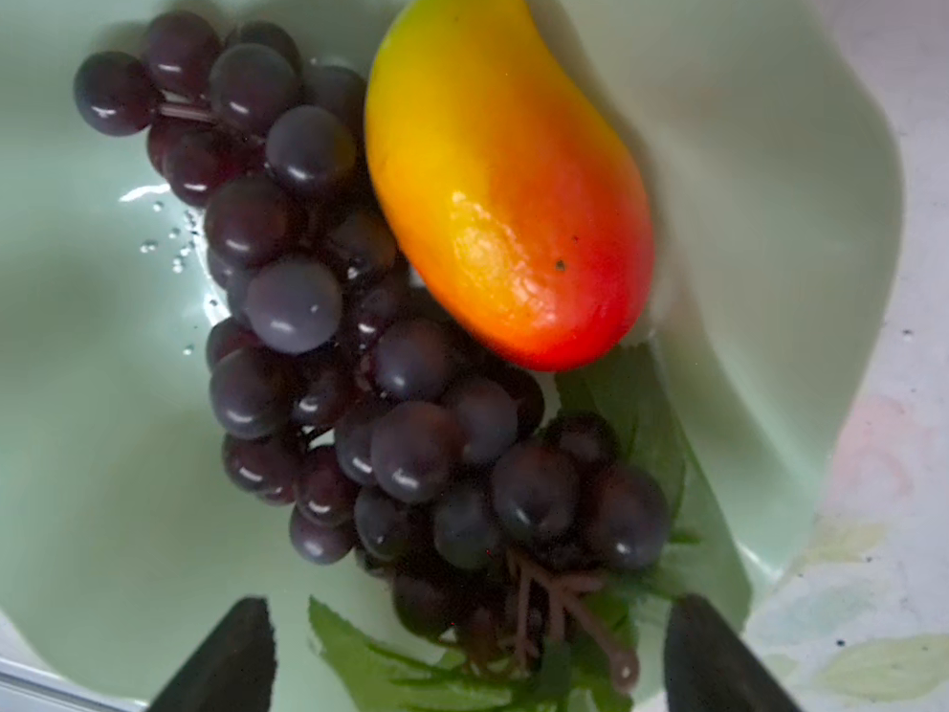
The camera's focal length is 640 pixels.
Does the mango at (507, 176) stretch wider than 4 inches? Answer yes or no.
no

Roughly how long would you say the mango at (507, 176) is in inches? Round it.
3 inches

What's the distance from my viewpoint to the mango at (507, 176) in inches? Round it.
5 inches

